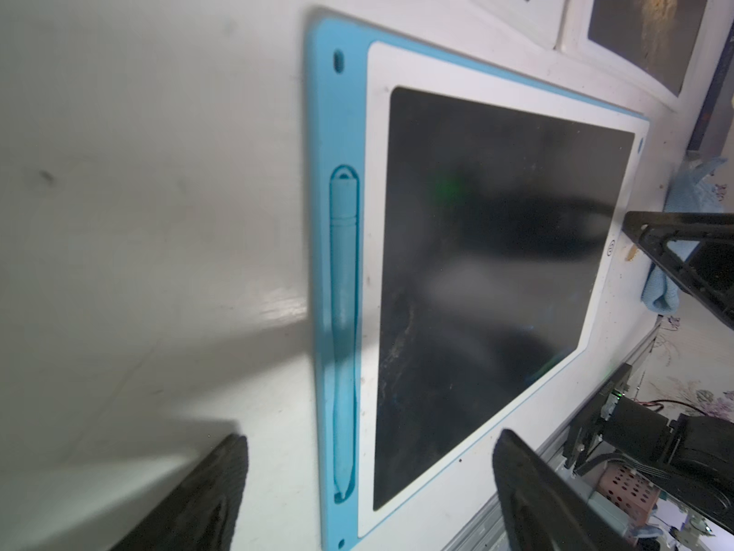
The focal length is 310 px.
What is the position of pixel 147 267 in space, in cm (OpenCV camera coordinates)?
(-4.8, -0.2, 6.9)

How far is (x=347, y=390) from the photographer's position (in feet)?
0.384

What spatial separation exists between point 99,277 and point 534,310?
8.45 inches

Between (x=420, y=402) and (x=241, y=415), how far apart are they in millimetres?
86

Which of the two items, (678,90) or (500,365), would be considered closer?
(500,365)

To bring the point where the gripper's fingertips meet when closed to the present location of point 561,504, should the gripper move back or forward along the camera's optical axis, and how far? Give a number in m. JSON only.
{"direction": "back", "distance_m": 0.030}

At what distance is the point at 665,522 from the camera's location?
1.883 feet

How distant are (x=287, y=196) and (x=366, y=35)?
4.5 cm

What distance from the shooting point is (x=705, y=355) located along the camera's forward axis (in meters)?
0.568

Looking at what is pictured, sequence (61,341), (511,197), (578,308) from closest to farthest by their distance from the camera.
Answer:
1. (61,341)
2. (511,197)
3. (578,308)

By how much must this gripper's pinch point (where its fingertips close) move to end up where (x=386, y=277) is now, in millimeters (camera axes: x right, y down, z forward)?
(6, -49, 16)

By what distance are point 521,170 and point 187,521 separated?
0.164 metres

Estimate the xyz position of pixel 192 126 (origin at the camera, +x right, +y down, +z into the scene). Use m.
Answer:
(-0.037, -0.030, 0.066)

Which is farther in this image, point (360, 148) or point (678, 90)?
point (678, 90)

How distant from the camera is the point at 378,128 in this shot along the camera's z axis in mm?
92

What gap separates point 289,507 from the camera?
0.386 feet

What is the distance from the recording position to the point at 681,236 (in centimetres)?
23.0

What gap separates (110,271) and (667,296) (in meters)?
0.563

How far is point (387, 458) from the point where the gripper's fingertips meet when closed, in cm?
6.0

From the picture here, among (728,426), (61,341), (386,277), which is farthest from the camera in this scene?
(728,426)

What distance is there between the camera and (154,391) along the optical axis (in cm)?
7.7

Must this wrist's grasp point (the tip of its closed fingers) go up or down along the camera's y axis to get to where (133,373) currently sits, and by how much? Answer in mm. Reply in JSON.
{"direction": "up", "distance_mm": 28}

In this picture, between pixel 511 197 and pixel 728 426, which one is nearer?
pixel 511 197

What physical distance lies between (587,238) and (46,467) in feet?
0.926

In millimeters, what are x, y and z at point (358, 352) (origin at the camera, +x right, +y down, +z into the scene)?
(-3, 27, 115)

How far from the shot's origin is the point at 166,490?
8.7 centimetres

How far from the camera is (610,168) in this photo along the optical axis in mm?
212
